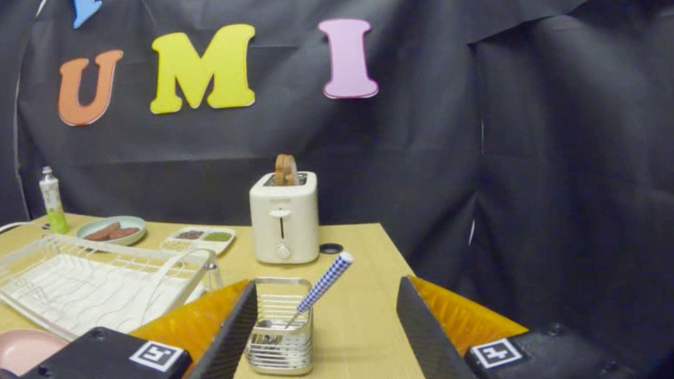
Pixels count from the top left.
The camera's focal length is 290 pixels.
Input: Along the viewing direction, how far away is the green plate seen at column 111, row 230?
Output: 57.6 centimetres.
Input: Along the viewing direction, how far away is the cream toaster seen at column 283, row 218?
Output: 49.4 centimetres.
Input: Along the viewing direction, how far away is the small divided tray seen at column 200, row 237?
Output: 61.4 centimetres.
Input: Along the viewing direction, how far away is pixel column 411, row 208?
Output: 87.3 centimetres.
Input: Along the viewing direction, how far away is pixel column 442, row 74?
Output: 79.1 centimetres.
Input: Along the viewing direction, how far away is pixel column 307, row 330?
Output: 25.1 centimetres.
